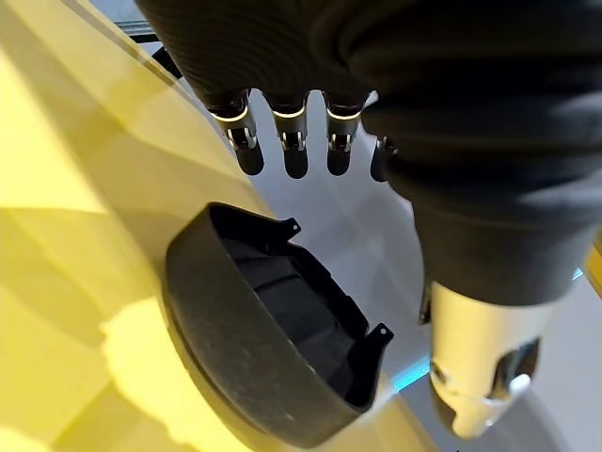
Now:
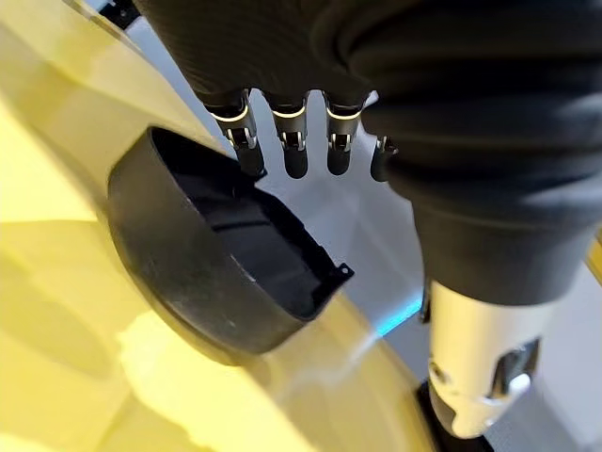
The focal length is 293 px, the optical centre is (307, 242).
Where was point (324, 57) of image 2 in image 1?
on the gripper
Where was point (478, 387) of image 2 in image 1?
on the gripper
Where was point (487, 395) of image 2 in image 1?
on the gripper
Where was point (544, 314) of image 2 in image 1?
on the gripper
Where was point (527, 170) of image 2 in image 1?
on the gripper
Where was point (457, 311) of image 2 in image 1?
on the gripper
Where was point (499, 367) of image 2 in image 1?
on the gripper
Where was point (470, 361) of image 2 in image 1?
on the gripper
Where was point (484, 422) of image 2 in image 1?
on the gripper
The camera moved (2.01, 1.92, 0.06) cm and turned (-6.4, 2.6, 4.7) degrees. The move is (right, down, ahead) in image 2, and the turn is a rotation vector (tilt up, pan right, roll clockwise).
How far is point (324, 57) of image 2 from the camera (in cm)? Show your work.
Same point in image 1: it moves with the camera, so can't triangulate
Depth by eye: about 6.4 cm
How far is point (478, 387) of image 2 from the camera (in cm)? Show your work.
Same point in image 1: it moves with the camera, so can't triangulate
Depth by eye: about 7.4 cm
